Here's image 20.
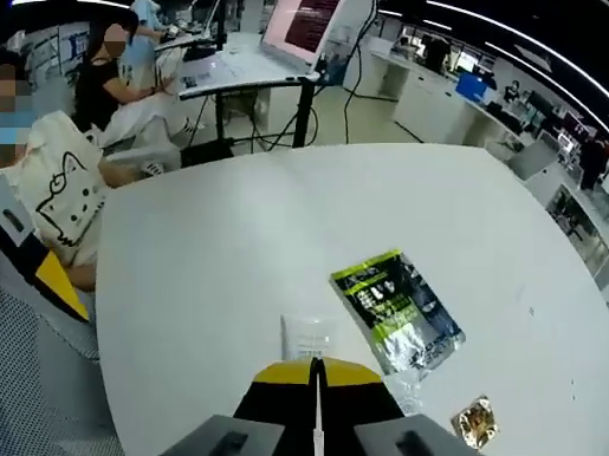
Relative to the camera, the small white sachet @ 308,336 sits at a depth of 237 mm.
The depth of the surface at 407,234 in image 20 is 360 mm.
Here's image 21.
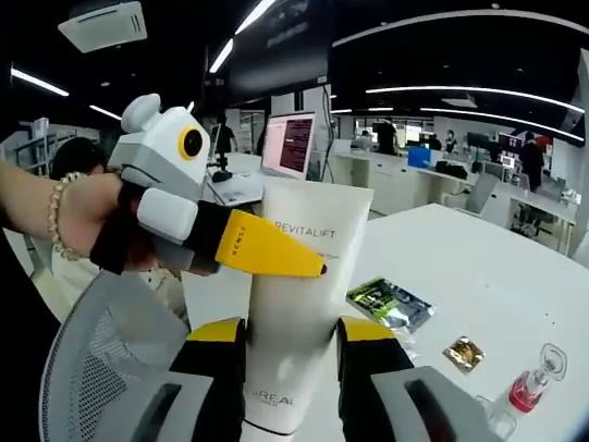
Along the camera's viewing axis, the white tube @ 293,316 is 104 mm out.
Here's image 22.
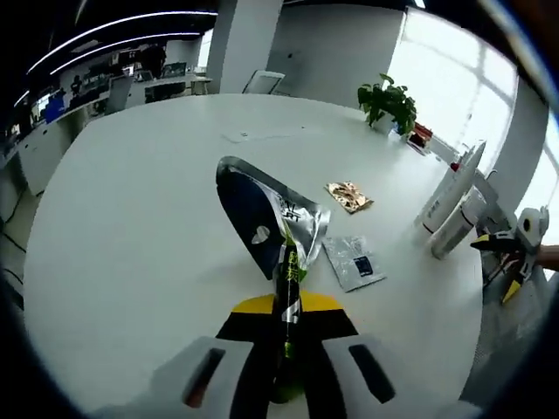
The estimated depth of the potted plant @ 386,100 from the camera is 704 mm.
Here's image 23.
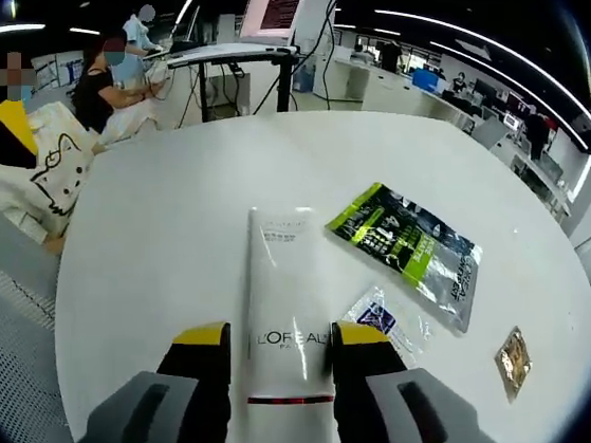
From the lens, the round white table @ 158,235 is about 166 mm away.
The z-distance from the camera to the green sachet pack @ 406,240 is 193 mm.
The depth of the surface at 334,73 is 2858 mm.
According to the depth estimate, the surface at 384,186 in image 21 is 2805 mm from the camera.
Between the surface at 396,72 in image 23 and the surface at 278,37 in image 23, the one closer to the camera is the surface at 278,37 in image 23.
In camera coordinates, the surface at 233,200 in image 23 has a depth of 209 mm.
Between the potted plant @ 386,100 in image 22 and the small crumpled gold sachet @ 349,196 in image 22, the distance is 788 mm.
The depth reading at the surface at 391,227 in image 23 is 203 mm.
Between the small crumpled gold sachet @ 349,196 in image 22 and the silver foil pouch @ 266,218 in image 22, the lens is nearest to the silver foil pouch.
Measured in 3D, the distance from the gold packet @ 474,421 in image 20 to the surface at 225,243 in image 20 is 379 mm.
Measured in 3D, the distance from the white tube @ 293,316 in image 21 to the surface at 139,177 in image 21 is 128 mm.
